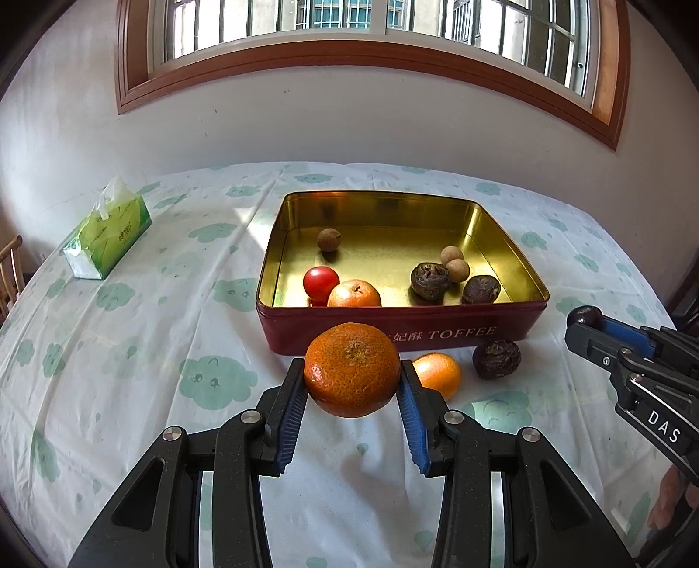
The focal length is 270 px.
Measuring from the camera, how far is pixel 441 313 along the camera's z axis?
17.5cm

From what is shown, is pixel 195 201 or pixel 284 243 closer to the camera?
pixel 284 243

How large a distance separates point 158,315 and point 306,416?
0.176 metres

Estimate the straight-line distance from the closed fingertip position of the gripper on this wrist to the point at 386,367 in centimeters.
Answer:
3.2

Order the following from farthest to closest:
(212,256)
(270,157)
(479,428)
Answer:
(270,157)
(212,256)
(479,428)

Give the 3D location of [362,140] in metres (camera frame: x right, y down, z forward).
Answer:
(0.026, -0.378, 0.574)

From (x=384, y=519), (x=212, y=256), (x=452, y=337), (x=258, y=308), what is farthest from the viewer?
(x=212, y=256)

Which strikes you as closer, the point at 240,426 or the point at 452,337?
the point at 240,426

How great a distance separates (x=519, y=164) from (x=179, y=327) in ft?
2.665

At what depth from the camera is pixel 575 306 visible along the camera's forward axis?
0.250 metres

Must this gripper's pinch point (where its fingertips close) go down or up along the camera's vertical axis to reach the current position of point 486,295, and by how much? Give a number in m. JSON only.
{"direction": "up", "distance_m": 0.035}

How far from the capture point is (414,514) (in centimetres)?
11.9

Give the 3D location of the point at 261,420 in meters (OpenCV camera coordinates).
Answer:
(-0.028, 0.039, 0.074)

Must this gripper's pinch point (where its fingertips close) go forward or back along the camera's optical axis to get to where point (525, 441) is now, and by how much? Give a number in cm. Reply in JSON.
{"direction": "back", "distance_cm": 7.1}

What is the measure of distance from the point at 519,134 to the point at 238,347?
0.771 m

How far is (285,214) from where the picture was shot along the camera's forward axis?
281 mm

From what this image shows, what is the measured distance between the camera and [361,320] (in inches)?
6.84

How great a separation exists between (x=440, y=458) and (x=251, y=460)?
0.053 metres

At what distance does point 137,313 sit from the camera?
21.2cm

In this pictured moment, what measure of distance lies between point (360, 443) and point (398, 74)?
2.219 ft

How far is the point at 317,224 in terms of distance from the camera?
1.042ft

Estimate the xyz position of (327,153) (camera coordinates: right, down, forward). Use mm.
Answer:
(-59, -355, 600)

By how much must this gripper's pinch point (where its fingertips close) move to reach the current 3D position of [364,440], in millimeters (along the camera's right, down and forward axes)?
(9, 58, 25)

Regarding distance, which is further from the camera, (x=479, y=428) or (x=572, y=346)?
(x=572, y=346)

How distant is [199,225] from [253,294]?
17.8 centimetres

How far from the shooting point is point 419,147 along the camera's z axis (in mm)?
577

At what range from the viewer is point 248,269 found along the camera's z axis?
0.871ft
